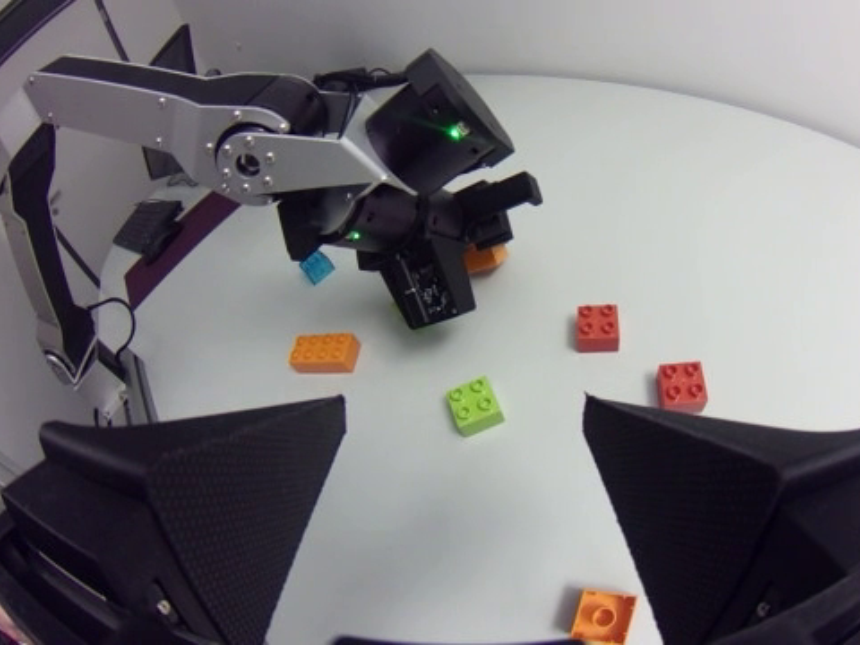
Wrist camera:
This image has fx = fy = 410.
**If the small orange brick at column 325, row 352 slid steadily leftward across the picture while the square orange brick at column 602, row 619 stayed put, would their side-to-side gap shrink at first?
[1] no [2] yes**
1

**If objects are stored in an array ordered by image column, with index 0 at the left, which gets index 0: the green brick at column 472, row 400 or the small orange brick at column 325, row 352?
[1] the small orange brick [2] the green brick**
1

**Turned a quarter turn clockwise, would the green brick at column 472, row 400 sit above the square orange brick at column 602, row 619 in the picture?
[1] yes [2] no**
1

